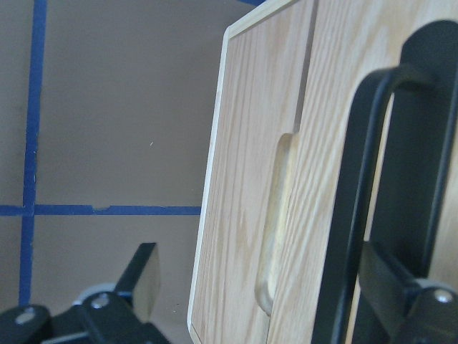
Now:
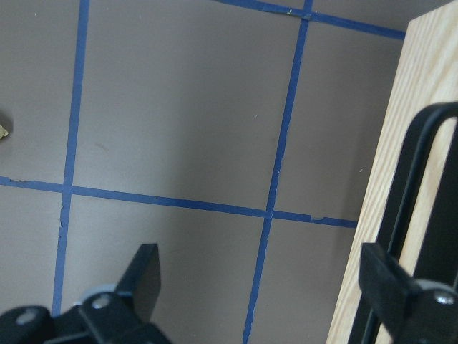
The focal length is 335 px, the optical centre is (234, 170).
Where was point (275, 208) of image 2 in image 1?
[36, 202]
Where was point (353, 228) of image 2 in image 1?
[151, 216]
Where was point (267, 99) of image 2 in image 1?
[0, 51]
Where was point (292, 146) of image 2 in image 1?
[50, 116]
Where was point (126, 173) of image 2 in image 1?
out of view
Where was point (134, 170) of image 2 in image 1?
out of view
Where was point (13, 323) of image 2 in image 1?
on the gripper
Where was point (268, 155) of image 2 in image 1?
[13, 129]
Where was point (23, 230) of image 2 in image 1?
out of view
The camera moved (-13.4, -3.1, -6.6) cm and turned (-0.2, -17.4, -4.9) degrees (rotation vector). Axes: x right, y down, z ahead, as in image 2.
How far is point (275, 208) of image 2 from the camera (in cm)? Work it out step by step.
In image 1: (36, 202)
Lens distortion: small
With the camera's turn undone = (36, 202) rotated by (0.2, 17.4, 4.9) degrees = (154, 186)
Disparity in x = 154 - 275 = -121 px
Pixels from centre = 154 - 234 = -80 px
Depth = (focal length · move right - pixels from centre · move ahead) / disparity = (335 · (-13.4) - (-80) · (-6.6)) / (-121) = (-4489 - 528) / (-121) = -5017 / (-121) = 41.5 cm
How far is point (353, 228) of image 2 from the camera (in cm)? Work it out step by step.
In image 1: (151, 216)
Lens distortion: small
With the camera's turn undone = (151, 216) rotated by (0.2, 17.4, 4.9) degrees = (251, 211)
Disparity in x = 251 - 353 = -102 px
Pixels from centre = 251 - 234 = 17 px
Depth = (focal length · move right - pixels from centre · move ahead) / disparity = (335 · (-13.4) - 17 · (-6.6)) / (-102) = (-4489 - (-112.2)) / (-102) = -4376.8 / (-102) = 42.9 cm
